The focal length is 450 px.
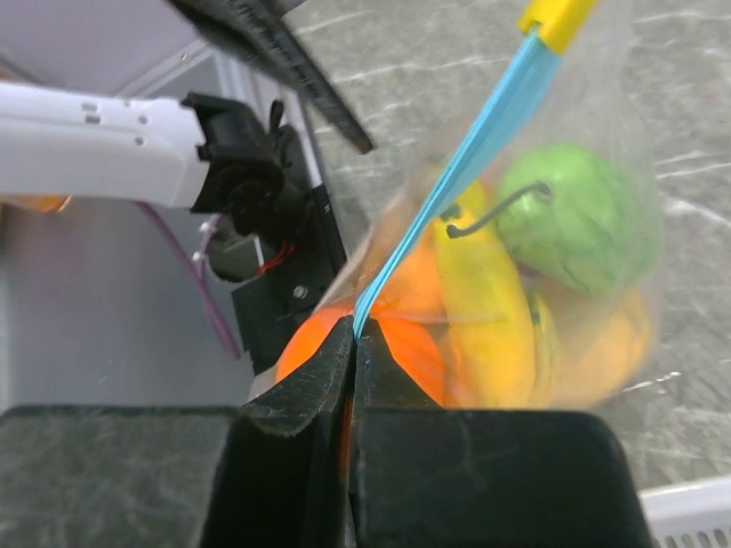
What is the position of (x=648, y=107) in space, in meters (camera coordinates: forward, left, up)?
(0.361, -0.222, 0.133)

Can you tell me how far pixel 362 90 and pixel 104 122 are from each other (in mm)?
265

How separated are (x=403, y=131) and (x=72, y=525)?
0.439 meters

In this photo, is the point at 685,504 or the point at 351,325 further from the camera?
the point at 685,504

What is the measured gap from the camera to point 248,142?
1.092 feet

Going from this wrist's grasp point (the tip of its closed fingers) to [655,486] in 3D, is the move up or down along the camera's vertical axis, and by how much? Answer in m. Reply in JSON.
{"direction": "down", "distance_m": 0.129}

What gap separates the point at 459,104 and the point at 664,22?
17.7 centimetres

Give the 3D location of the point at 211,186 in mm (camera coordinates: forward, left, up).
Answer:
(322, 116, 61)

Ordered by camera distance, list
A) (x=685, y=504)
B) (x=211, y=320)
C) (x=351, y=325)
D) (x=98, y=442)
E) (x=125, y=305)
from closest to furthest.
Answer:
1. (x=98, y=442)
2. (x=351, y=325)
3. (x=685, y=504)
4. (x=211, y=320)
5. (x=125, y=305)

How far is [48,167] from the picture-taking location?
0.259 metres

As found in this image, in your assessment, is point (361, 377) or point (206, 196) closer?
point (361, 377)

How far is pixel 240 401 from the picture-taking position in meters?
0.431

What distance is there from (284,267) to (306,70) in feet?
1.141

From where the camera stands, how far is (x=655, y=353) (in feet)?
1.056

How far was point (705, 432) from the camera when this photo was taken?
301mm

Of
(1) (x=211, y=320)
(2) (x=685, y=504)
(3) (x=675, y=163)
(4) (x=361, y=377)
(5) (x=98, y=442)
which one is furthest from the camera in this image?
(1) (x=211, y=320)

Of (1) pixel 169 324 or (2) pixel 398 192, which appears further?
(1) pixel 169 324

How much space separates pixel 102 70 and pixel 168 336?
14.27 inches

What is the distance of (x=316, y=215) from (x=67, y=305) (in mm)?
354

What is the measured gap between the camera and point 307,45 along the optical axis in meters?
0.507

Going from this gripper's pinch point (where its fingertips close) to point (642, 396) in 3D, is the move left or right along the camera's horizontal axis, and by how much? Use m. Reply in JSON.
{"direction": "right", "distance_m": 0.197}

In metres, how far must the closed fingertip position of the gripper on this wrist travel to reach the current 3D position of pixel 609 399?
0.260

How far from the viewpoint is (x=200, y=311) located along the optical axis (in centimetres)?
47.3

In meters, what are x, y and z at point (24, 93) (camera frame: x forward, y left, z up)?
(0.251, 0.197, 0.101)

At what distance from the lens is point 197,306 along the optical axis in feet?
1.565

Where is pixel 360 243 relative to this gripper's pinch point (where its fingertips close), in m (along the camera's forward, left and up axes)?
(0.276, 0.008, 0.045)

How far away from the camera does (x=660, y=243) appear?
0.336m
